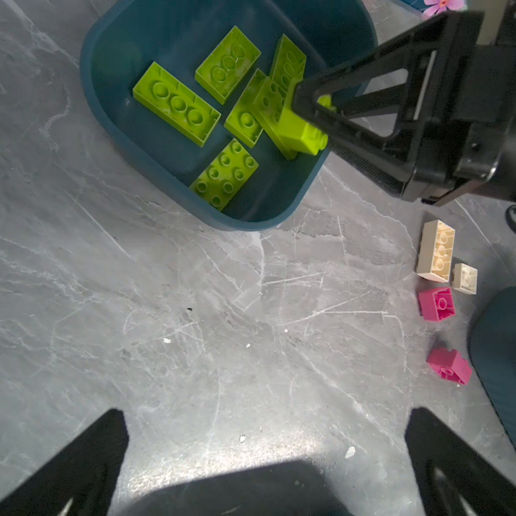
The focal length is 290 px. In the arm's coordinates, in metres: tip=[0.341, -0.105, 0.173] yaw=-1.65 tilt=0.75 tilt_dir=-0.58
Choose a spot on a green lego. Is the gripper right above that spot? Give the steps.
Green lego: at (158, 90)
Going straight down, the gripper lands at: (190, 360)
Gap right in the image ~ -0.037 m
Gap up in the image ~ 0.205 m
Image right, in the arm's axes = (cos(yaw), sin(yaw)) = (cos(-1.65), sin(-1.65)) = (-0.079, -0.997)
Image up, in the arm's axes = (-sin(yaw), cos(yaw)) = (0.997, -0.079)
Move = gap right * image right + gap up * image up = -0.037 * (-0.079, -0.997) + 0.205 * (0.997, -0.079) = (0.207, 0.021) m
Target = tip + move = (0.341, -0.105) + (0.207, 0.021) = (0.548, -0.084) m
Length of the move = sqrt(0.207**2 + 0.021**2) = 0.208 m
Lined up (within 0.02 m)? 0.208 >= 0.02, so no
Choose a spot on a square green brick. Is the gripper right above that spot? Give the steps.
Square green brick: at (233, 167)
Going straight down, the gripper lands at: (190, 360)
Gap right in the image ~ 0.027 m
Gap up in the image ~ 0.154 m
Image right, in the arm's axes = (cos(yaw), sin(yaw)) = (cos(-1.65), sin(-1.65)) = (-0.079, -0.997)
Image up, in the arm's axes = (-sin(yaw), cos(yaw)) = (0.997, -0.079)
Move = gap right * image right + gap up * image up = 0.027 * (-0.079, -0.997) + 0.154 * (0.997, -0.079) = (0.151, -0.039) m
Target = tip + move = (0.341, -0.105) + (0.151, -0.039) = (0.492, -0.144) m
Length of the move = sqrt(0.151**2 + (-0.039)**2) = 0.156 m
Lined up (within 0.02 m)? 0.156 >= 0.02, so no
